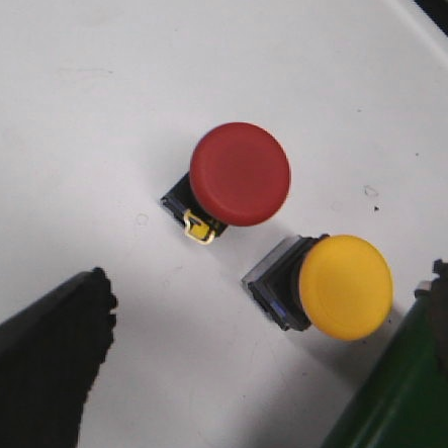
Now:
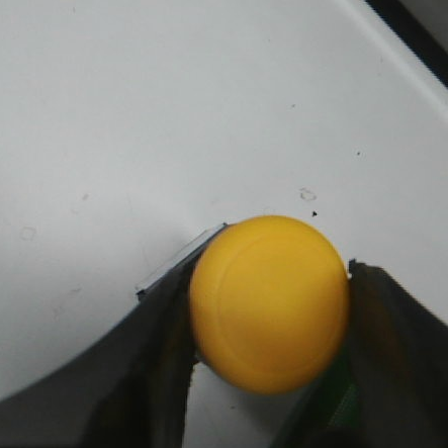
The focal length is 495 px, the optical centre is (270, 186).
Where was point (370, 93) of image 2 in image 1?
[428, 98]
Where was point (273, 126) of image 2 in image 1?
[341, 130]
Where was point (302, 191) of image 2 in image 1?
[366, 188]
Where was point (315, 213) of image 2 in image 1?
[376, 208]
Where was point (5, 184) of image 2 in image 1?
[124, 179]
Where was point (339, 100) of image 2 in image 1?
[400, 105]
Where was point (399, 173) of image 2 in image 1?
out of view
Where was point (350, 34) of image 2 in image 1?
[412, 44]
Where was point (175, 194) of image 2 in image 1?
hidden
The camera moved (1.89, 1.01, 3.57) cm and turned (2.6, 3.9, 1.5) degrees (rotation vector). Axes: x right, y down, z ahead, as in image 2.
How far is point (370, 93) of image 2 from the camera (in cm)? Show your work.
In image 1: (428, 98)
Lens distortion: small
Without the rotation = (428, 98) rotated by (-2.6, -3.9, -1.5) degrees = (389, 119)
Disparity in y = 119 - 93 = 26 px
Pixels from centre = 119 - 186 = -67 px
Depth = (focal length * move down - pixels from centre * move ahead) / disparity = (495 * 1.01 - (-67) * 3.57) / 26 = (499.95 - (-239.19)) / 26 = 739.14 / 26 = 28.4 cm
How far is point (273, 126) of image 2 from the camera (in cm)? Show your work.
In image 1: (341, 130)
Lens distortion: small
Without the rotation = (341, 130) rotated by (-2.6, -3.9, -1.5) degrees = (305, 152)
Disparity in x = 305 - 273 = 32 px
Pixels from centre = 305 - 270 = 35 px
Depth = (focal length * move right - pixels from centre * move ahead) / disparity = (495 * 1.89 - 35 * 3.57) / 32 = (935.55 - 124.95) / 32 = 810.6 / 32 = 25.3 cm
